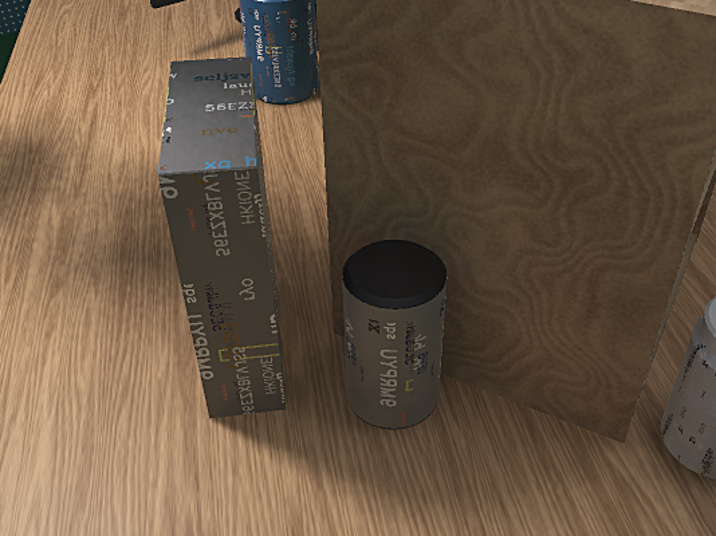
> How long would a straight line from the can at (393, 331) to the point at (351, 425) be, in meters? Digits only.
0.103
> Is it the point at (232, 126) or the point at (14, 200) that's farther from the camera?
point at (14, 200)
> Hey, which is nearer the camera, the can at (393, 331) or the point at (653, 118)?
point at (653, 118)
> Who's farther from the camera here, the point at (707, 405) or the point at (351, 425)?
point at (351, 425)
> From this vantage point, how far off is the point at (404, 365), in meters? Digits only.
0.509
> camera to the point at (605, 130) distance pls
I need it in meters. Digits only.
0.414
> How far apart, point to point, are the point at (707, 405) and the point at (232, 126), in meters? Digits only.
0.333
